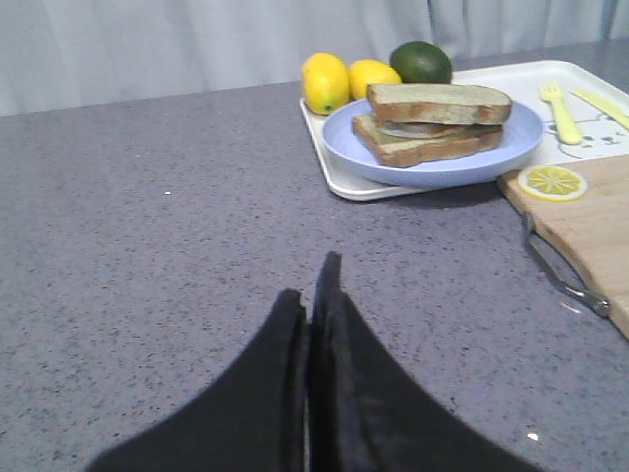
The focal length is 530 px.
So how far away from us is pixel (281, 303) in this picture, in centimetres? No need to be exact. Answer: 11 centimetres from the camera.
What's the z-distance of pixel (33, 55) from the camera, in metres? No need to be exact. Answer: Its depth is about 0.71 metres.
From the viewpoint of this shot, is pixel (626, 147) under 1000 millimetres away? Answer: Yes.
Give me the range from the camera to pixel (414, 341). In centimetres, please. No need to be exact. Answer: Somewhere near 37 centimetres.
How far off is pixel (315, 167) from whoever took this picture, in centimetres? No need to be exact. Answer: It's about 58 centimetres away.
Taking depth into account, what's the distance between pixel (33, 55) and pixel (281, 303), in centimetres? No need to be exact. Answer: It comes to 75 centimetres.
